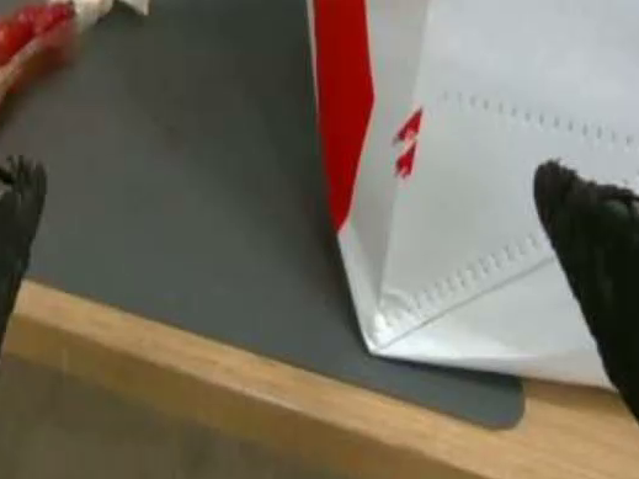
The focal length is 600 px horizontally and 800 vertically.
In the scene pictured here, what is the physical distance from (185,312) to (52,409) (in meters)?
0.929

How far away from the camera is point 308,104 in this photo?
1.380 ft

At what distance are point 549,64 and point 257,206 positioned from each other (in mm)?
166

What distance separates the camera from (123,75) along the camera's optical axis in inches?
16.05

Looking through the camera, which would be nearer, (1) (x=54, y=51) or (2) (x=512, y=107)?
(2) (x=512, y=107)

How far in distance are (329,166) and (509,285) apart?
0.295ft

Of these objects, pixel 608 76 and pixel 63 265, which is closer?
pixel 608 76

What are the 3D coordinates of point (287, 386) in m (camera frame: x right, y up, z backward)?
(-0.015, -0.048, -0.270)

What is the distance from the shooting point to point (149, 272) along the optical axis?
0.964 feet

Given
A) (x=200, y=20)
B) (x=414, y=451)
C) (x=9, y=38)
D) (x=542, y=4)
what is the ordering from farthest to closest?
(x=200, y=20) > (x=9, y=38) > (x=414, y=451) > (x=542, y=4)

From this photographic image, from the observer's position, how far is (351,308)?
0.302 m

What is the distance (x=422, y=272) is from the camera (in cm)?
27.0

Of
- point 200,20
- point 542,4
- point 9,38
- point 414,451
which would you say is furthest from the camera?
point 200,20

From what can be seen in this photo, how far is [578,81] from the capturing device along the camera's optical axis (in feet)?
0.753

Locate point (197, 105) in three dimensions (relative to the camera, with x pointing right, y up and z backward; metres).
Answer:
(-0.083, 0.068, -0.396)

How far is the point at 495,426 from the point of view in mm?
277

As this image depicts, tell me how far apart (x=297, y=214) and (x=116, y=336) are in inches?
4.58

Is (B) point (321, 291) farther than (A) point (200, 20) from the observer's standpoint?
No

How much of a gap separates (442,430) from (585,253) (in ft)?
0.547

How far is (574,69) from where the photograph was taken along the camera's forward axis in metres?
0.228

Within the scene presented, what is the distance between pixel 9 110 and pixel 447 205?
0.907 feet

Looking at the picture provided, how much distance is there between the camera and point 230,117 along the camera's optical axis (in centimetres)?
39.4

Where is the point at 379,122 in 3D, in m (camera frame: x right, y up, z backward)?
(0.024, 0.037, -0.252)
